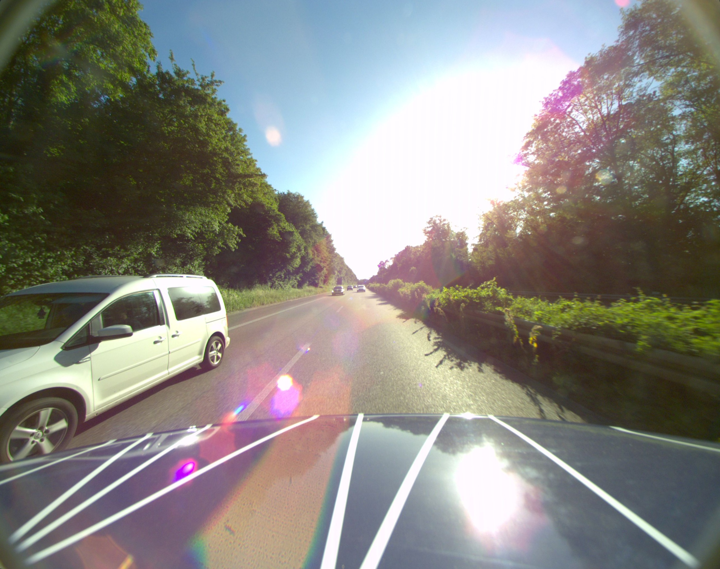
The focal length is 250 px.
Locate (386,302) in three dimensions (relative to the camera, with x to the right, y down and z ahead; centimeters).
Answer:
(226, 131, 2240)

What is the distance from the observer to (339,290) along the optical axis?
130ft

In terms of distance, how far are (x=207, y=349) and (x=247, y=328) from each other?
608cm

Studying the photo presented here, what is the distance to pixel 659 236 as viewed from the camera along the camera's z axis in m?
16.5

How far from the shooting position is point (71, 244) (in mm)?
10425

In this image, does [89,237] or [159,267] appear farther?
[159,267]

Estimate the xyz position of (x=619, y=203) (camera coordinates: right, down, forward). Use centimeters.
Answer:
(1879, -608, 1843)

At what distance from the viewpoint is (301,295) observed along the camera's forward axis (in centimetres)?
3363

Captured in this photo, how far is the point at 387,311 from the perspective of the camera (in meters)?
15.3

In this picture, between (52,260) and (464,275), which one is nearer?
(52,260)

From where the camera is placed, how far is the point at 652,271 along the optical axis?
54.8 feet

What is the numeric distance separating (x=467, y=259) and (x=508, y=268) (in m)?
13.7

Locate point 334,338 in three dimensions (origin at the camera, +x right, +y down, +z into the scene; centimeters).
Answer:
(-85, 162, 807)

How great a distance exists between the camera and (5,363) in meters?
2.41

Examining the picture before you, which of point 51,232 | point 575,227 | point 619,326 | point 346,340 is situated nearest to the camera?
point 619,326

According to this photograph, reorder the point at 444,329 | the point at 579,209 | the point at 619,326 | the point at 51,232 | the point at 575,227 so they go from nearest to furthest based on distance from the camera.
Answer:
the point at 619,326 < the point at 444,329 < the point at 51,232 < the point at 579,209 < the point at 575,227

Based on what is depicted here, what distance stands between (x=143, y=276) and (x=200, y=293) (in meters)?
12.7

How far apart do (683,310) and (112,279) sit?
30.5 metres

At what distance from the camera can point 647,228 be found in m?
19.5

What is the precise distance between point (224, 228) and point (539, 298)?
93.9 feet

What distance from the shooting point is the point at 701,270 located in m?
14.4

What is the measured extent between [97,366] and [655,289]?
2643 cm

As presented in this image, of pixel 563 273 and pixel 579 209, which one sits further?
pixel 563 273
